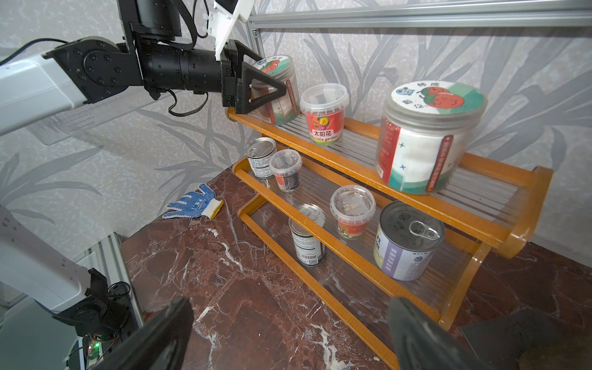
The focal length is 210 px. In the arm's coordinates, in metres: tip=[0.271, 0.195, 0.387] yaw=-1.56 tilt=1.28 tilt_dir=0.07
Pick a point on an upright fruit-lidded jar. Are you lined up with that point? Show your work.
Upright fruit-lidded jar: pixel (289, 105)
Where the gripper would land if it went straight down: below the picture
Error right in the picture: about -0.014 m
Error up in the picture: about 0.325 m
Picture right, in the arm's axes = (cos(yaw), sin(yaw)) = (cos(-1.56), sin(-1.56)) = (0.011, -1.000)
Picture up, in the arm's axes = (-sin(yaw), cos(yaw)) = (1.000, 0.011)
Move = error right * picture right + error up * picture up = -0.014 * (0.011, -1.000) + 0.325 * (1.000, 0.011) = (0.325, 0.018) m
Target = tip + move = (0.271, 0.195) + (0.325, 0.018) = (0.596, 0.213) m
Length of the move = sqrt(0.325^2 + 0.018^2) = 0.325 m
Lined up (within 0.02 m)? 0.325 >= 0.02, so no
